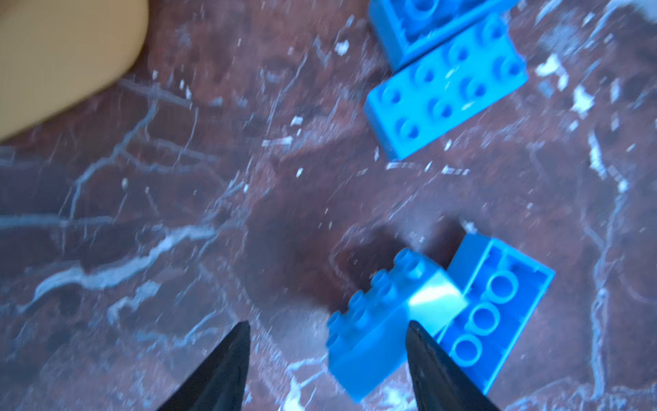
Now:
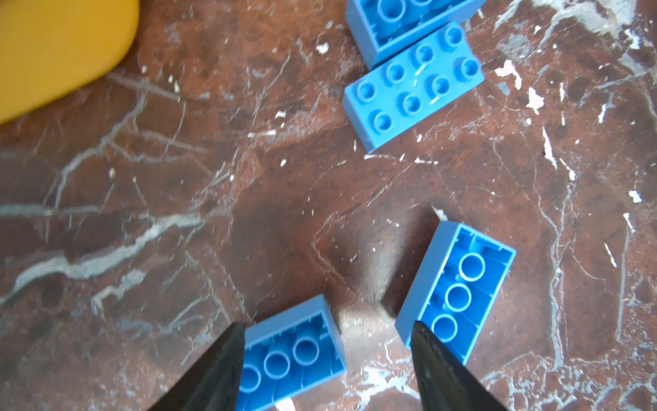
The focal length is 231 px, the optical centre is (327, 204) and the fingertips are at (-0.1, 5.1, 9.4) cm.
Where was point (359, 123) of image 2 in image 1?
[383, 130]
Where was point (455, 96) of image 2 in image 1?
[494, 100]
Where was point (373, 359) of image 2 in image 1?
[393, 379]
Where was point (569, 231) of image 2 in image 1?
[616, 247]
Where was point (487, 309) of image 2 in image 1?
[517, 332]
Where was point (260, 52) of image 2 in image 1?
[275, 54]
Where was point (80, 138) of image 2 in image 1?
[93, 147]
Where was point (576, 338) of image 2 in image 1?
[620, 365]
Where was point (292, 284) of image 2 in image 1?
[309, 300]
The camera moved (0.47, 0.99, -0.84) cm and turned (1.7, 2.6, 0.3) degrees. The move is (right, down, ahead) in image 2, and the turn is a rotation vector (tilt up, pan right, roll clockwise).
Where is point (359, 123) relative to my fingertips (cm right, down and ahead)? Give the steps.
Match in image 1: (383, 130)
Lens distortion: small
With the camera's turn undone = (383, 130) rotated by (-1.7, -2.6, -0.3) degrees = (371, 138)
Shift in y = 138 - 123 = 15 px
Pixels from centre = 138 - 204 = -66 px
Depth = (focal length * move down - pixels from centre * move ahead) / shift = (231 * 0.99 - (-66) * (-0.84)) / 15 = (228.69 - 55.44) / 15 = 173.25 / 15 = 11.6 cm
Right of the camera ~ 1.6 cm
Down from the camera ~ -3.8 cm
From the fingertips = (right, down, depth) - fingertips = (1.6, -3.8, 11.6) - (-0.1, 5.1, 9.4) = (1.7, -8.9, 2.2) cm
Between the fingers? no
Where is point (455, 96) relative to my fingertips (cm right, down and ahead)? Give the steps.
Match in image 1: (494, 100)
Lens distortion: small
With the camera's turn undone = (494, 100) rotated by (-1.7, -2.6, -0.3) degrees = (476, 110)
Shift in x = 476 - 455 = 21 px
Pixels from centre = 476 - 327 = 149 px
Depth = (focal length * move right - pixels from centre * move ahead) / shift = (231 * 0.47 - 149 * (-0.84)) / 21 = (108.57 - (-125.16)) / 21 = 233.73 / 21 = 11.1 cm
Right of the camera ~ 6.2 cm
Down from the camera ~ -4.9 cm
From the fingertips = (right, down, depth) - fingertips = (6.2, -4.9, 11.1) - (-0.1, 5.1, 9.4) = (6.3, -10.0, 1.7) cm
Between the fingers? no
